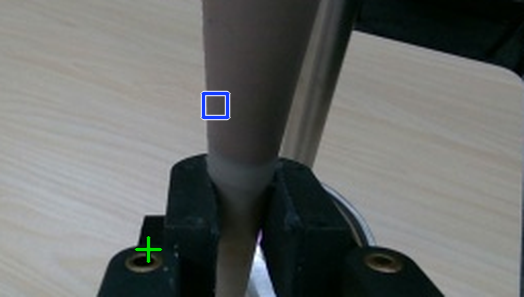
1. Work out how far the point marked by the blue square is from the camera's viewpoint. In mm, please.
approximately 74 mm
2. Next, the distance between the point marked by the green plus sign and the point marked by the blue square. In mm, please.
approximately 26 mm
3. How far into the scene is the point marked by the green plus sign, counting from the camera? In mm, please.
approximately 72 mm
